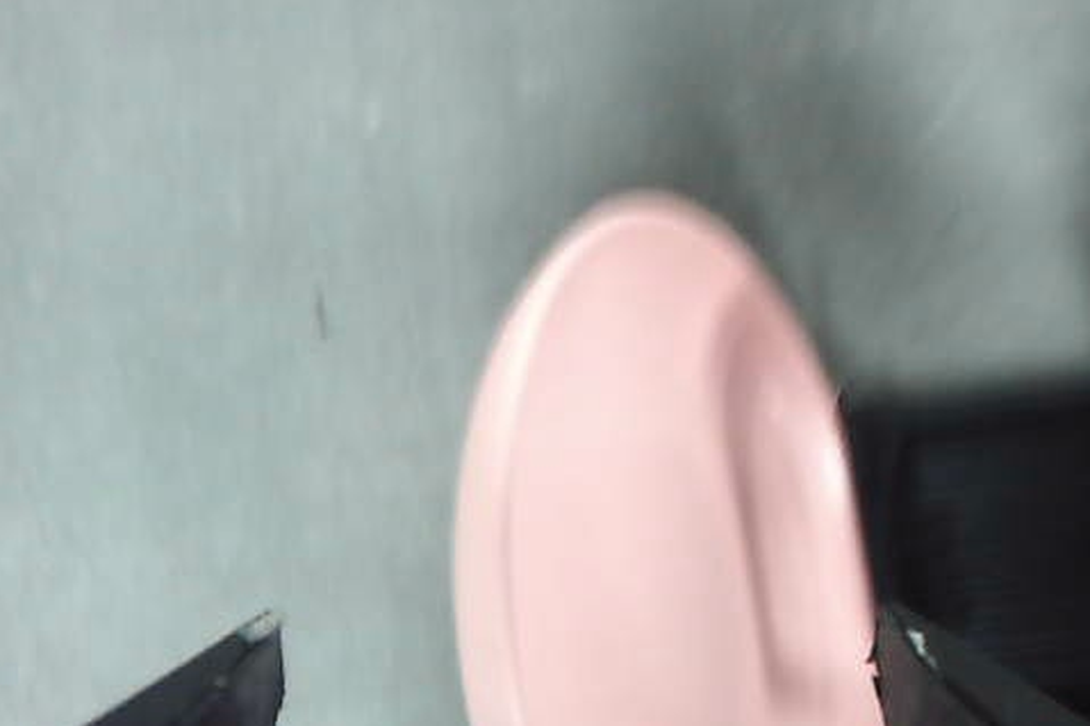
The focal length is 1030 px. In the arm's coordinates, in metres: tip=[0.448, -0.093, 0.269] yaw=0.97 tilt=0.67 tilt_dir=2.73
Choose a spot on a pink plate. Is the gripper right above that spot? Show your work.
Pink plate: pixel (667, 576)
Where the gripper would land: (667, 676)
Offset right in the image ~ 0.000 m
Offset up in the image ~ 0.025 m
Image right, in the arm's axes = (cos(yaw), sin(yaw)) = (cos(0.97), sin(0.97)) = (0.565, 0.825)
Image up, in the arm's axes = (-sin(yaw), cos(yaw)) = (-0.825, 0.565)
Move = offset right * image right + offset up * image up = 0.000 * (0.565, 0.825) + 0.025 * (-0.825, 0.565) = (-0.021, 0.014) m
Goal = tip + move = (0.448, -0.093) + (-0.021, 0.014) = (0.427, -0.079) m
Distance to move = sqrt((-0.021)**2 + 0.014**2) = 0.025 m
Lined up (within 0.02 m)? 0.025 >= 0.02, so no
